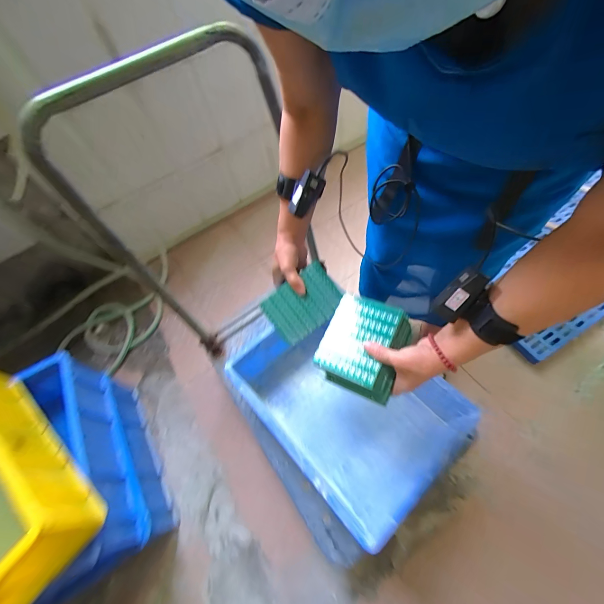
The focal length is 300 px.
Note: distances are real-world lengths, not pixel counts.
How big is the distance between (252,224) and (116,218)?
580mm

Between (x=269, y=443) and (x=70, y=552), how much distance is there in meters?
0.420

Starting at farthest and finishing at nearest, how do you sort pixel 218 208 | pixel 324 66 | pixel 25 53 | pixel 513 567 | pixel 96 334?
pixel 218 208 → pixel 96 334 → pixel 513 567 → pixel 25 53 → pixel 324 66

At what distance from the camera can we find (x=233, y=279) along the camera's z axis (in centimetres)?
131.4

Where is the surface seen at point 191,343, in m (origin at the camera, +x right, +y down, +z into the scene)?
(-0.427, 0.159, 1.160)

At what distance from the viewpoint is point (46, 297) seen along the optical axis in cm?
120.1

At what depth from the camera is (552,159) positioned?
261 mm

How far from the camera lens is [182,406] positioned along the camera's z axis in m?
1.031

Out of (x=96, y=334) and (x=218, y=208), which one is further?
(x=218, y=208)

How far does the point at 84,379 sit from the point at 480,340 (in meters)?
0.954

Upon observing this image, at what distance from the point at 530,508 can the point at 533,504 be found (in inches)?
0.53

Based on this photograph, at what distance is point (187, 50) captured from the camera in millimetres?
496

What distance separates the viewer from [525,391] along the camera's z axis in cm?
98.4

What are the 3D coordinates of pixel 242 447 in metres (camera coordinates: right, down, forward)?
(-0.194, 0.474, 0.973)

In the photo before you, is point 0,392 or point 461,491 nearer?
point 0,392

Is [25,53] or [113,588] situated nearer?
[25,53]

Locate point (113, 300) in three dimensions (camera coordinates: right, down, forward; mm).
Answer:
(-796, -7, 1263)

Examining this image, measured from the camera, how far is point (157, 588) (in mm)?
794

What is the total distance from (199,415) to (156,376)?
0.226 meters

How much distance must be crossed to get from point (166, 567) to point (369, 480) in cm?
61.4

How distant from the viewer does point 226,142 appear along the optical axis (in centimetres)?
118.2

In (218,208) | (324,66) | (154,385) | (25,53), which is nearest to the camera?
(324,66)

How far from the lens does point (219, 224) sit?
4.765ft
